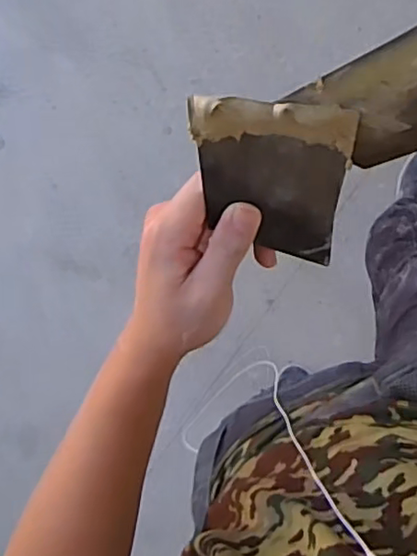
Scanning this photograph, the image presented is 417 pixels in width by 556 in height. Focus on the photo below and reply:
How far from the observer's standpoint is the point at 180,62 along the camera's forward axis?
1429 mm

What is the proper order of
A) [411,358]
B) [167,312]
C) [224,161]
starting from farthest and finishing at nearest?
[411,358], [167,312], [224,161]

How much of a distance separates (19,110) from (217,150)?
4.354 feet

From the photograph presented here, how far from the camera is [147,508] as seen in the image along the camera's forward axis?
140.7cm

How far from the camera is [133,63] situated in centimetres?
145.3

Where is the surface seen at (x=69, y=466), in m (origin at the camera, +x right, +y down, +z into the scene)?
(-0.095, 0.129, 0.425)

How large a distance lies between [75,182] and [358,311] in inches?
28.72

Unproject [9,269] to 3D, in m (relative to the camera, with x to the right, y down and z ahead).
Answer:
(-0.495, -0.021, 1.560)

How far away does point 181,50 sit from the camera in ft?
4.676

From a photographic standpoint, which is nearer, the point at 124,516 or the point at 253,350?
the point at 124,516

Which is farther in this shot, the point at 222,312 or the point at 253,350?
the point at 253,350

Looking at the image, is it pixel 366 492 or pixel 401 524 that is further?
pixel 366 492

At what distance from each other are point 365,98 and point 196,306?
159 millimetres

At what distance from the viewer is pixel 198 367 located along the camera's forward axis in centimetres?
144.3

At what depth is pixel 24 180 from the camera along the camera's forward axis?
4.974 feet

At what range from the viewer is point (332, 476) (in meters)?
0.466

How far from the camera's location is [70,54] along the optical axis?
147.5 cm

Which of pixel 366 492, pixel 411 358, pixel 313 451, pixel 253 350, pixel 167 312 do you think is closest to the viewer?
pixel 167 312

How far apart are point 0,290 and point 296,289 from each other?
74.0cm

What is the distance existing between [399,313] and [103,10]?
1022 millimetres

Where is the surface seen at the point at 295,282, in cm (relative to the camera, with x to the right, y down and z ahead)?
(20.2, 1.0, 143.5)

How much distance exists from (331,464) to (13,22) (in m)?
1.362

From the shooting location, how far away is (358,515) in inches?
16.13
